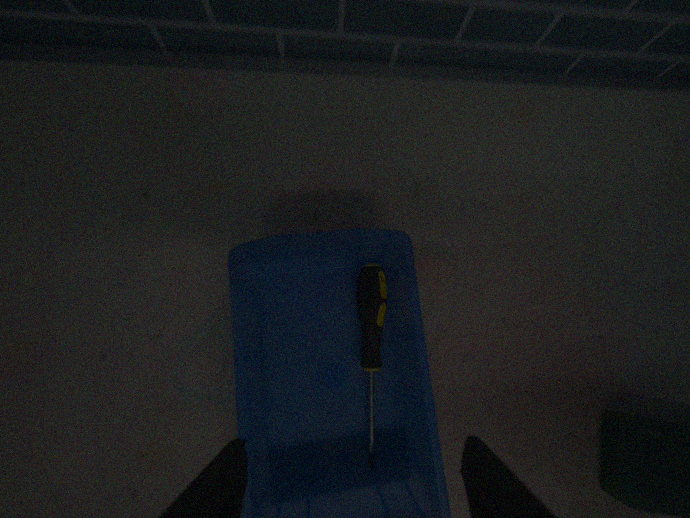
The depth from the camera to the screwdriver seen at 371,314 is 24 centimetres.
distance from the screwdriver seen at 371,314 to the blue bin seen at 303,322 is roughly 6 centimetres
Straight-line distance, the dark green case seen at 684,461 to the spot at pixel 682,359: 9 centimetres.
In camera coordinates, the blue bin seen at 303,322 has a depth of 26 centimetres.
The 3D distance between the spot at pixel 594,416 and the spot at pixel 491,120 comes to 29 centimetres.
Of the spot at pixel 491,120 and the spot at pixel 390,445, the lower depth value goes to the spot at pixel 390,445.
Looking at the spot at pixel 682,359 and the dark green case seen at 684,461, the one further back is the spot at pixel 682,359.
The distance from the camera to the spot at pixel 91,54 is 31 centimetres.
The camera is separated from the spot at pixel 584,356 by 27 centimetres.
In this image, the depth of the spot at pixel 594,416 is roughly 26 centimetres.
